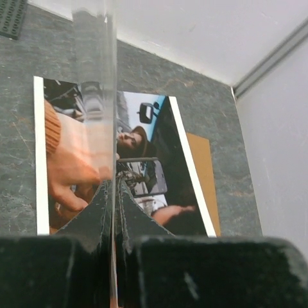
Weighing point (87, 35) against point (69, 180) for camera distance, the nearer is point (69, 180).
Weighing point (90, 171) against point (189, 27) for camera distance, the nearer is point (90, 171).
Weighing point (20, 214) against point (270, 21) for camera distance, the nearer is point (20, 214).
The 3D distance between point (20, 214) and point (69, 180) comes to 8.6 cm.
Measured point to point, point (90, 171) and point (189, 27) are 42.6 cm apart.
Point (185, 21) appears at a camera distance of 64.0 cm.
